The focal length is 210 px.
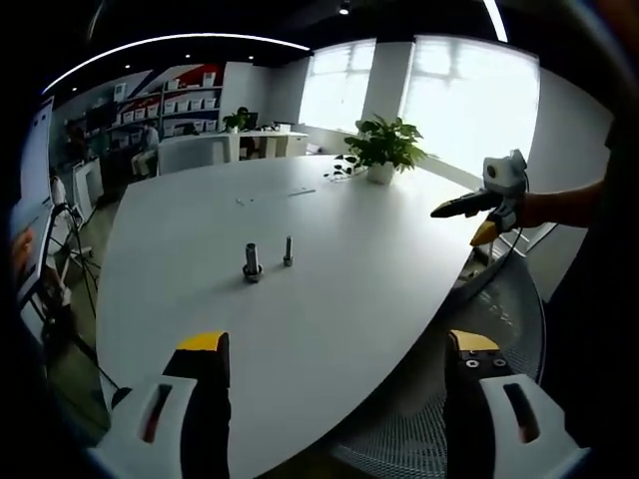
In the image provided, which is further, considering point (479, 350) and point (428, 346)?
point (428, 346)

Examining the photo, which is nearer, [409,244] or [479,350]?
[479,350]

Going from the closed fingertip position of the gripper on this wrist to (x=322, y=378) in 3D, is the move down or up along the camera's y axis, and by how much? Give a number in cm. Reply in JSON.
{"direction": "down", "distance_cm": 11.0}

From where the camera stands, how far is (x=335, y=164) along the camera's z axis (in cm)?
129.6

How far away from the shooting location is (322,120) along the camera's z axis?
3497mm

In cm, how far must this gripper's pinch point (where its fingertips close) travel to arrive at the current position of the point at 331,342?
17.8

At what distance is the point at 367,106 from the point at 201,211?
10.089 feet

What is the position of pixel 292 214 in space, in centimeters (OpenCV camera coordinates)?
(-11.0, -8.5, 59.0)

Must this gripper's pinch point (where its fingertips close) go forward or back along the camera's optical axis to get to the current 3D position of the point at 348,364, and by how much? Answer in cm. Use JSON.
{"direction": "forward", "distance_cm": 13.2}

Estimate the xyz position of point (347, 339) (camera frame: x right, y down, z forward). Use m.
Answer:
(0.025, 0.138, 0.282)

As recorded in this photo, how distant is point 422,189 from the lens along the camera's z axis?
1178mm

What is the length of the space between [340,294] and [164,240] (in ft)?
1.386

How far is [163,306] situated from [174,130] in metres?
4.906

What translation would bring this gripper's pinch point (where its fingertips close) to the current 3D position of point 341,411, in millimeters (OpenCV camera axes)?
(9, 137, 74)

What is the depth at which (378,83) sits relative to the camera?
2404mm

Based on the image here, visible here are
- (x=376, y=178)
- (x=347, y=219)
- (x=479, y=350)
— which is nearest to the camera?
(x=479, y=350)

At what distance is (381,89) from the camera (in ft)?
7.930

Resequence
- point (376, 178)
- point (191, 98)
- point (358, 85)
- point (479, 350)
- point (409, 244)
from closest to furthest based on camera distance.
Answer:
point (479, 350)
point (409, 244)
point (376, 178)
point (358, 85)
point (191, 98)

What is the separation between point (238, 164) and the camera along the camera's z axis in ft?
3.328

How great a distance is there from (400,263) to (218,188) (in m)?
0.678

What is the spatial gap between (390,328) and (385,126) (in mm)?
966

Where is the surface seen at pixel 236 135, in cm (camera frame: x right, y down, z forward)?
(-137.4, -158.0, 255.5)

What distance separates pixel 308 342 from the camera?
10.54 inches

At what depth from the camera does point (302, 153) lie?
3.551 m

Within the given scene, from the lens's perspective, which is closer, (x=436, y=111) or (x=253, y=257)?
(x=253, y=257)

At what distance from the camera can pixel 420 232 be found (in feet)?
2.088

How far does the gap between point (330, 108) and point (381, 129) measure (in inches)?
119.97
